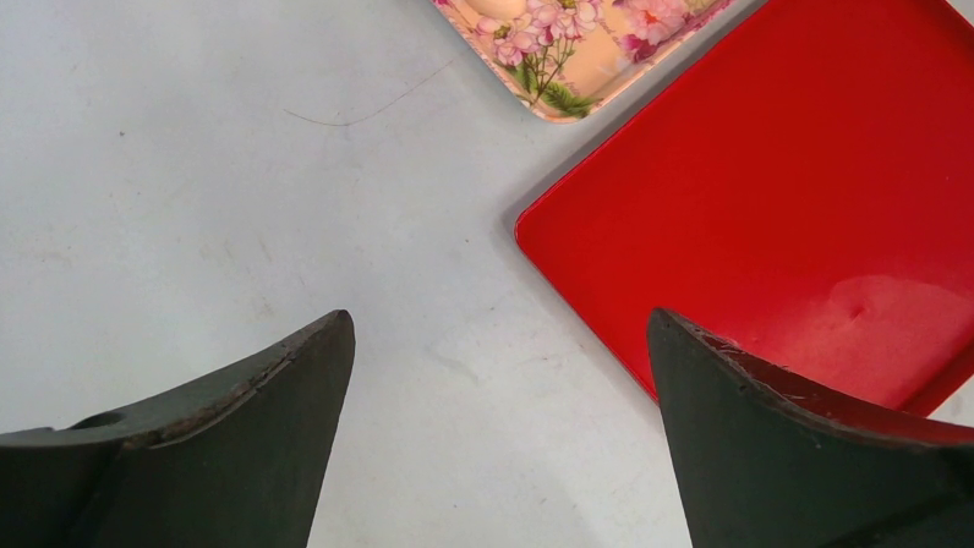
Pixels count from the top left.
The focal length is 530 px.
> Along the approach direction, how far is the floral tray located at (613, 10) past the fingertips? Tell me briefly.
Around 19.9 centimeters to go.
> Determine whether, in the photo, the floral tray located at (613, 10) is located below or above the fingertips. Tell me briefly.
In the photo, the floral tray located at (613, 10) is above the fingertips.
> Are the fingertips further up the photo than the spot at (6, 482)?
Yes.
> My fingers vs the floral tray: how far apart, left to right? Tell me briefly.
It comes to 6.0 centimeters right.
